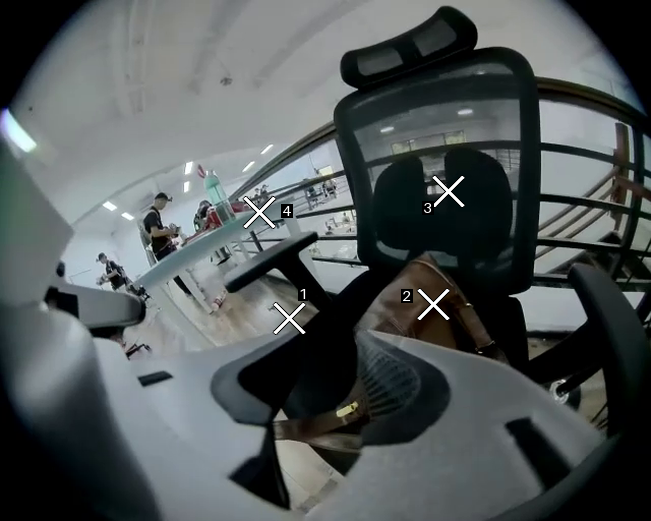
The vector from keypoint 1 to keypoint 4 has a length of 78.0 centimetres.
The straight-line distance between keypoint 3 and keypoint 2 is 23.5 centimetres.
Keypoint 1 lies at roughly 107.3 centimetres from the camera.
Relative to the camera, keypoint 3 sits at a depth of 25.9 centimetres.
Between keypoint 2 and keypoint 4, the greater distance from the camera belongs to keypoint 4.
